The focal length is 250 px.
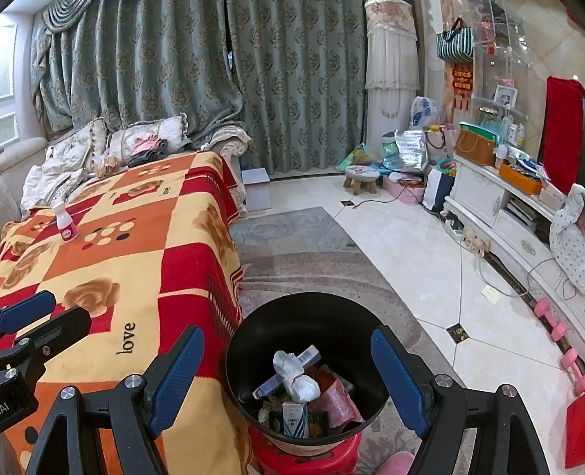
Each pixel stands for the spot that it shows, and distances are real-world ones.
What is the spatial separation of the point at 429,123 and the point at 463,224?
0.85 m

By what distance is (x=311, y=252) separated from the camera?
120.7cm

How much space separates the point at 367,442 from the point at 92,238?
878mm

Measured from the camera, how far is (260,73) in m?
1.73

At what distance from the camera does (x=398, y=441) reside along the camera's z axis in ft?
1.56

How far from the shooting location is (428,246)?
4.134ft

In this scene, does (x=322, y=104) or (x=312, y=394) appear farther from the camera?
(x=322, y=104)

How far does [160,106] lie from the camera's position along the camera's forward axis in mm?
1553

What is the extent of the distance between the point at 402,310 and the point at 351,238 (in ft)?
1.70

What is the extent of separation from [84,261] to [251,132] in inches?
69.99

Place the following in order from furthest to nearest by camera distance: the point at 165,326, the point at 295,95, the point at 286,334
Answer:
the point at 295,95 > the point at 286,334 > the point at 165,326

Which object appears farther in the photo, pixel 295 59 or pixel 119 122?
pixel 295 59

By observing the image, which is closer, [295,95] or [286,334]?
[286,334]

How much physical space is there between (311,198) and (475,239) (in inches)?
44.64

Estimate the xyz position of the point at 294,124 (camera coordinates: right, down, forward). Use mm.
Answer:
(25, -986, 2052)

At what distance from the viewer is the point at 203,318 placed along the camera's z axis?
0.30 meters

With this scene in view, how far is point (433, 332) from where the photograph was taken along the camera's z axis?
2.588 ft

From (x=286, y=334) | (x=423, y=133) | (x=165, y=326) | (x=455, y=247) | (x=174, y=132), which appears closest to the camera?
(x=165, y=326)

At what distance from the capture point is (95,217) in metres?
0.57

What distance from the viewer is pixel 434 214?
1.58 metres

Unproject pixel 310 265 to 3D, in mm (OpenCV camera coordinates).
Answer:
(80, 125, 1125)

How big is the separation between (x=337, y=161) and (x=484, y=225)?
1.50m

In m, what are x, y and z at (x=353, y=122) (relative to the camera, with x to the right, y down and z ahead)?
(0.573, -1.093, 2.171)
